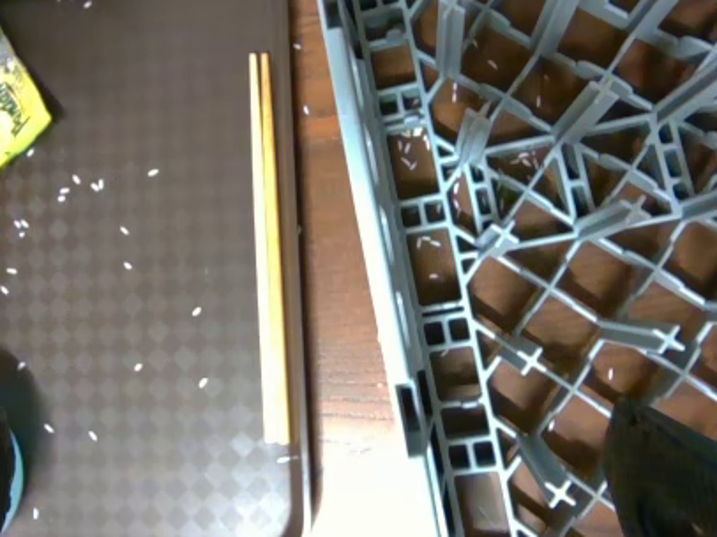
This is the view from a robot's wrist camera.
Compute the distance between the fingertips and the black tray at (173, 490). Approximately 295 millimeters
